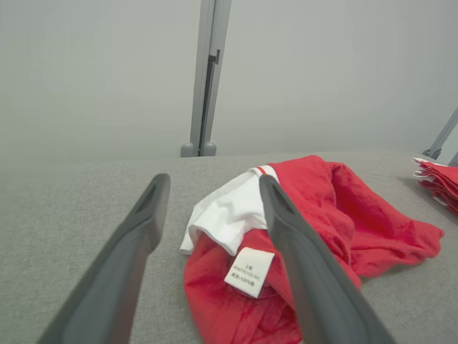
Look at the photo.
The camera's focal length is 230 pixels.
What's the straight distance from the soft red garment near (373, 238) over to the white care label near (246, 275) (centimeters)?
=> 17.3
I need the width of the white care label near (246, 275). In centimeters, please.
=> 2.4
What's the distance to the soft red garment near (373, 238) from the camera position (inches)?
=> 9.8
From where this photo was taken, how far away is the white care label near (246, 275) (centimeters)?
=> 16.0
